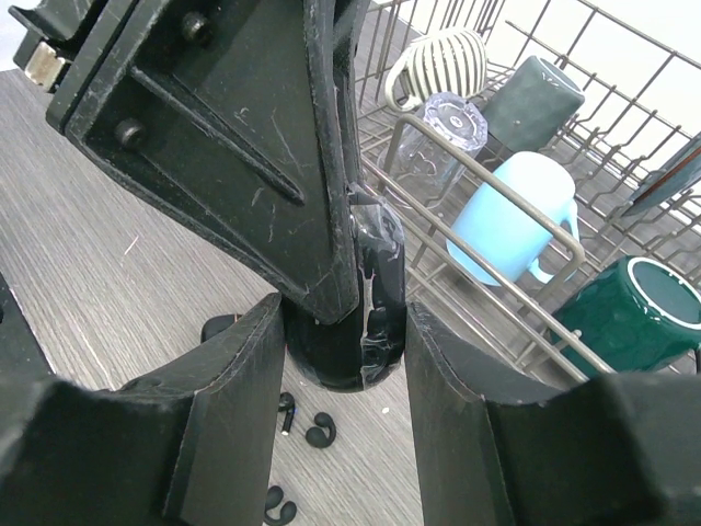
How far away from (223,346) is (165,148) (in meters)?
0.053

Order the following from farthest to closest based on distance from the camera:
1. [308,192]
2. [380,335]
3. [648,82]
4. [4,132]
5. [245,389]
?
[648,82]
[4,132]
[380,335]
[308,192]
[245,389]

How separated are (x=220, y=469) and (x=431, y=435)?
4.7 cm

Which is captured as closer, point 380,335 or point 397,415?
point 380,335

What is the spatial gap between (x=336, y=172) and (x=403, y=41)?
2.359ft

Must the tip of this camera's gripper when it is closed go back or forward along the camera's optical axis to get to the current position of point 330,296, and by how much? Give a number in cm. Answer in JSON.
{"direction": "back", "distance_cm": 2.7}

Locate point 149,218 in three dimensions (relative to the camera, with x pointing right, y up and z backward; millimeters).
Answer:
(-201, 43, -423)

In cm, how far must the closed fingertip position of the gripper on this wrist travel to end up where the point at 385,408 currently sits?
23.5

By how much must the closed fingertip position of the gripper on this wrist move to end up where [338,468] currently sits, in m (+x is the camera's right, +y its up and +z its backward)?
(-0.007, -0.138, -0.175)

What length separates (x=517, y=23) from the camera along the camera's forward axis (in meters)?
0.627

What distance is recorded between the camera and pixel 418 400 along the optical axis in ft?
0.375

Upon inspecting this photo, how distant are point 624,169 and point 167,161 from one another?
636 millimetres

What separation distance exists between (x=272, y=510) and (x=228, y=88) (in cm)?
28.9

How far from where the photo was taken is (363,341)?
131mm

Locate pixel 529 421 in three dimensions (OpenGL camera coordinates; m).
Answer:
(0.019, -0.017, -0.046)

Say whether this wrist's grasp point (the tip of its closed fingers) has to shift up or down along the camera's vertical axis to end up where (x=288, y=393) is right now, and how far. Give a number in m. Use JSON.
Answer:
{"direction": "down", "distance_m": 0.086}

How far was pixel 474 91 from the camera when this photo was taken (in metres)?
0.484

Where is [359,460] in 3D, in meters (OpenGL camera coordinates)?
(0.006, -0.153, -0.330)

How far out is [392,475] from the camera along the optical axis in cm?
32.8

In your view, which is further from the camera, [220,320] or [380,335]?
[220,320]

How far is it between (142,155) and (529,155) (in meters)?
0.330

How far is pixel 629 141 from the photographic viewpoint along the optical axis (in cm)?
58.0

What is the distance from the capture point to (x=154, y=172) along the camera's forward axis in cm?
10.9

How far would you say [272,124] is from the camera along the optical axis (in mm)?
106

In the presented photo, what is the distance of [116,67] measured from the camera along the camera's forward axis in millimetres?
91

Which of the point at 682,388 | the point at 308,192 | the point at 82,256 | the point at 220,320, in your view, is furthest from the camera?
the point at 82,256

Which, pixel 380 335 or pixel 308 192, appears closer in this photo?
pixel 308 192
